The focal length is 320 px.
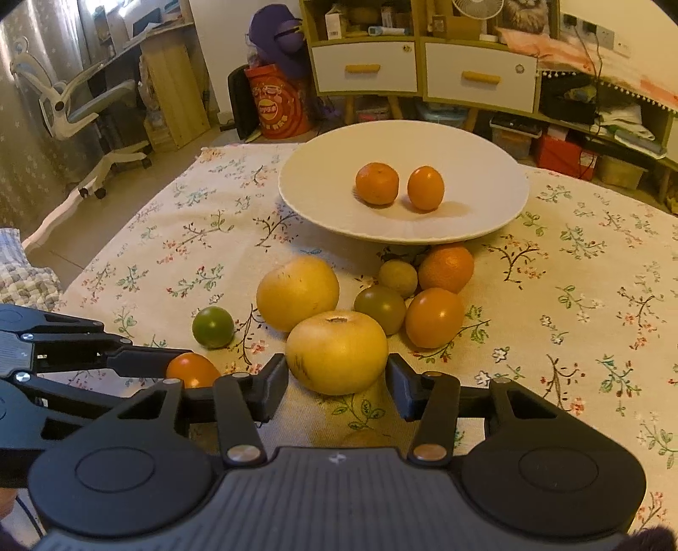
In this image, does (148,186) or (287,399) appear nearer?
(287,399)

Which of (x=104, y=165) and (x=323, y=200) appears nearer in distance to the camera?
(x=323, y=200)

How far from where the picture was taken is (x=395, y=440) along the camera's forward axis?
146 mm

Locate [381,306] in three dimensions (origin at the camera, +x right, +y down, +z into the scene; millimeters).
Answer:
(26, 11, 182)

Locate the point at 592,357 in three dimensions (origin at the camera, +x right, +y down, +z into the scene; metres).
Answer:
(0.161, 0.044, 0.145)

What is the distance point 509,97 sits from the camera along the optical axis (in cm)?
75.6

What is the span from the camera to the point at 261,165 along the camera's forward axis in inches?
14.16

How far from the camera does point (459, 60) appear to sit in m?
0.737

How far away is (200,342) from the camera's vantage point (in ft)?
0.634

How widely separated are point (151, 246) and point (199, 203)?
74 millimetres

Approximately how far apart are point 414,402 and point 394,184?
200 millimetres

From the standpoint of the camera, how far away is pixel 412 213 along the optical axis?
0.258 metres

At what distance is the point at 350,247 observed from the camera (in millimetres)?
247

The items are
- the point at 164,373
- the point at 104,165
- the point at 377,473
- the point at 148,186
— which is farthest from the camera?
the point at 104,165

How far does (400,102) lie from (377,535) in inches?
47.81

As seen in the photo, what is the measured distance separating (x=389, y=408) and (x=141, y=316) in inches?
8.07

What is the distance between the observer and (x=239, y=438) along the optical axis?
0.060m

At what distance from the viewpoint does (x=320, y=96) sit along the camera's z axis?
3.574 feet

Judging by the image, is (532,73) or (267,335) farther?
(532,73)

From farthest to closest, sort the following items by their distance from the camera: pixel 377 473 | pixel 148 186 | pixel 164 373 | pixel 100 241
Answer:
1. pixel 148 186
2. pixel 100 241
3. pixel 164 373
4. pixel 377 473

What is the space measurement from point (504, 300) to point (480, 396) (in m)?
0.125

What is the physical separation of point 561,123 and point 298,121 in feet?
3.393

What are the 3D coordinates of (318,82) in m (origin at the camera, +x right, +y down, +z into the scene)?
(-0.066, -0.747, 0.975)
